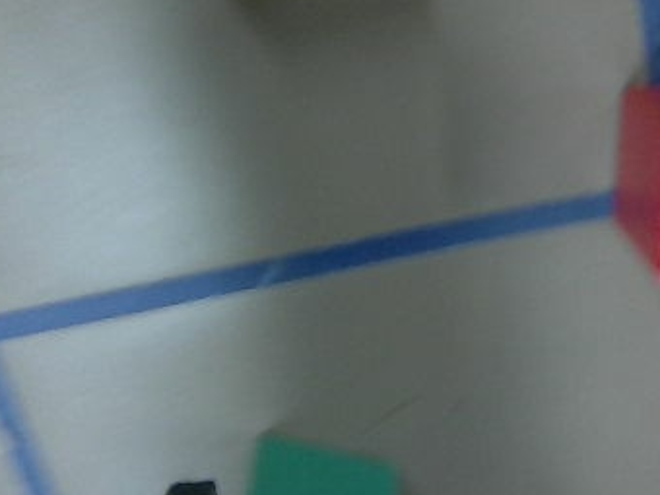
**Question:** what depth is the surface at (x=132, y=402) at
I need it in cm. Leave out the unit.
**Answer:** 32.2

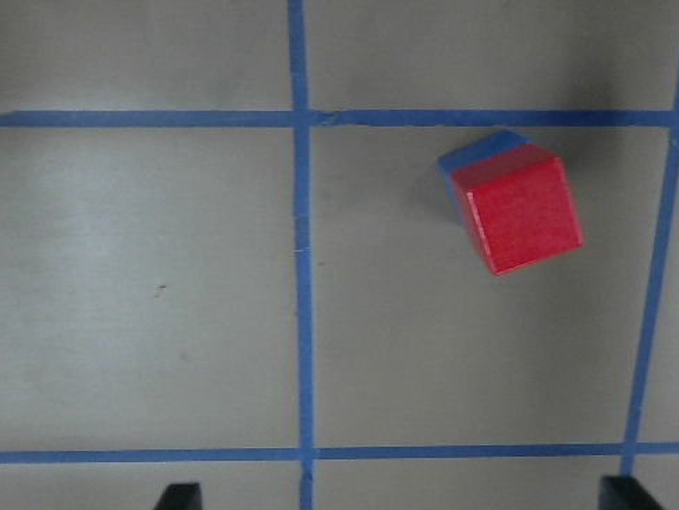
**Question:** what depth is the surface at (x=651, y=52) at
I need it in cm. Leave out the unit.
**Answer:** 39.2

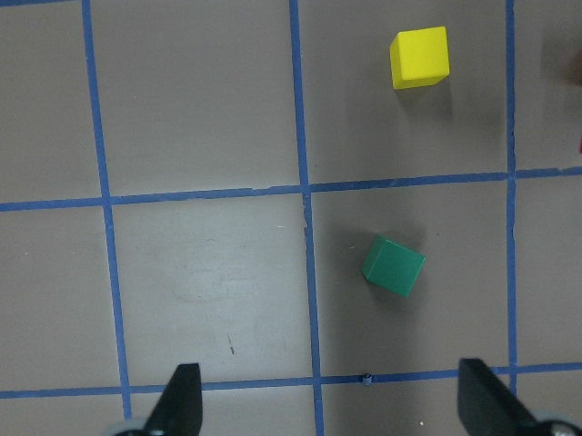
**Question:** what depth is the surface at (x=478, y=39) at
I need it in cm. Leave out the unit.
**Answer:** 47.7

